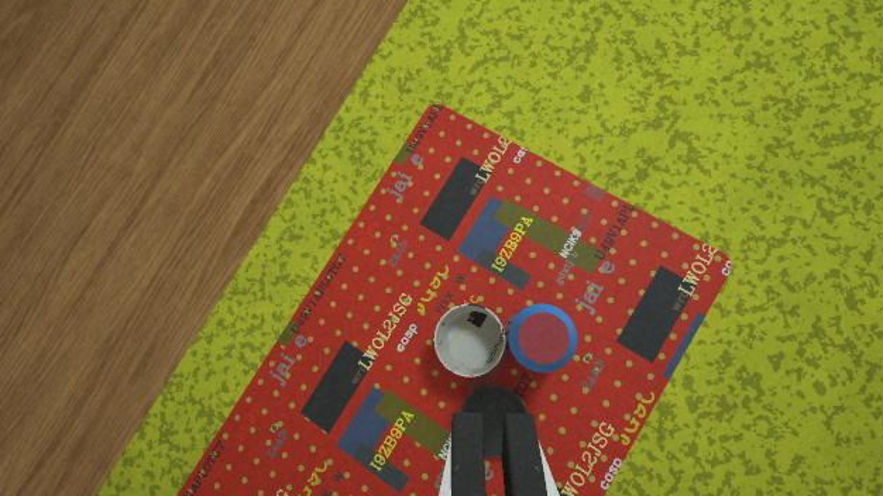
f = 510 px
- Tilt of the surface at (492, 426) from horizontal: 0°
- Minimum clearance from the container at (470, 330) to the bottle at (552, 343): 0.005 meters
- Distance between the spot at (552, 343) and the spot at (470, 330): 0.155 meters
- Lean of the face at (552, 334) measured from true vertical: 90°
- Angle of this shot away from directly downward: 14°
